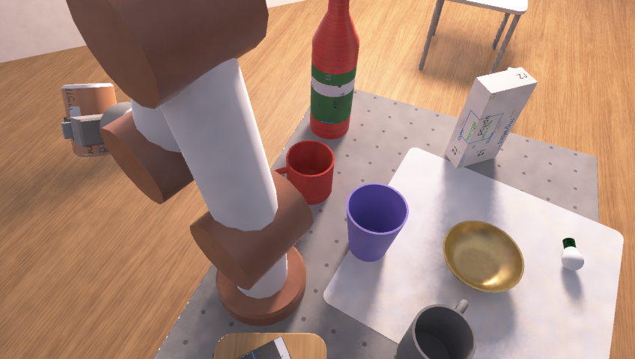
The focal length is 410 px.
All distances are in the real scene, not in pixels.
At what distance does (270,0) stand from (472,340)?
2688 mm

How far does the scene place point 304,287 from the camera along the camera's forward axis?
22.15 inches

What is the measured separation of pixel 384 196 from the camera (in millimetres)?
592

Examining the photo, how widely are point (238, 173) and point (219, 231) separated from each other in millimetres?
77

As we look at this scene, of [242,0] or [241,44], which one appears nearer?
[242,0]

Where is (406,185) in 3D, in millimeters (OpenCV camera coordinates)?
(154, 10, 711)

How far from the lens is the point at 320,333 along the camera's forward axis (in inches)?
21.66

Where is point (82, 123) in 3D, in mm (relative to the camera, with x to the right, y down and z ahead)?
(-293, -70, 511)

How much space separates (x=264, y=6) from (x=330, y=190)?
0.414 m

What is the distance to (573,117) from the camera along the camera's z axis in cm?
217.7

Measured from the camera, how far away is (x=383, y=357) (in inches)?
21.04

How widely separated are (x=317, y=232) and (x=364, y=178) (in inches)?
5.43

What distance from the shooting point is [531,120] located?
2152 millimetres

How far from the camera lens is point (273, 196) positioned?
425mm

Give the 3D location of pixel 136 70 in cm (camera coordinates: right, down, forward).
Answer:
(-12.0, -7.2, 27.3)

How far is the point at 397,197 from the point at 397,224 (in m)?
0.040

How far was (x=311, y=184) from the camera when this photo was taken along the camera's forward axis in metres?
0.635

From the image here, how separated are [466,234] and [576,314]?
0.587 feet

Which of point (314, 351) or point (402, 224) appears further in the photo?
point (402, 224)

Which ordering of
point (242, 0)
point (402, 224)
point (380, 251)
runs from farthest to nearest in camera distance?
point (380, 251)
point (402, 224)
point (242, 0)

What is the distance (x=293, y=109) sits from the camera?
214.2 centimetres

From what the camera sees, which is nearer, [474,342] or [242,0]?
[242,0]

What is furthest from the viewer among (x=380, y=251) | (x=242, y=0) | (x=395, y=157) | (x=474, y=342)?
(x=395, y=157)
